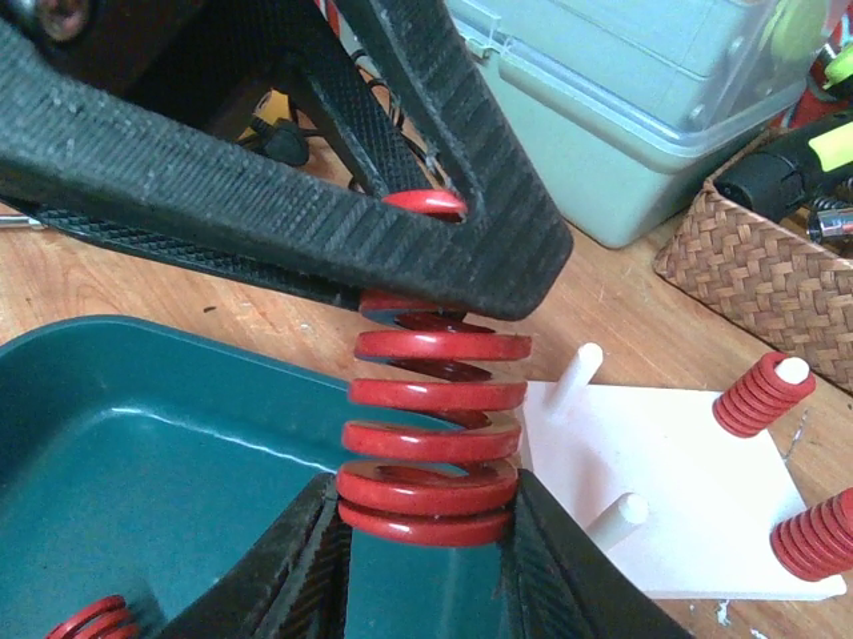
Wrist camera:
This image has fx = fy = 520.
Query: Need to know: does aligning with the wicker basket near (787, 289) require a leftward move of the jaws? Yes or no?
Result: No
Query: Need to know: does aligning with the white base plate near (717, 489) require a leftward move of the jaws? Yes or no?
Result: No
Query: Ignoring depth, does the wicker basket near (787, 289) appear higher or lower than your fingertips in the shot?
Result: Higher
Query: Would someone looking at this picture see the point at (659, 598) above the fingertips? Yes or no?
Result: No
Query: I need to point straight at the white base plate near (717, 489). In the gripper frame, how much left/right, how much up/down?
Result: Right 16.4 cm / down 14.6 cm
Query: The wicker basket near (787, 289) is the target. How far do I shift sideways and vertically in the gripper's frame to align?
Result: Right 24.8 cm / down 7.1 cm
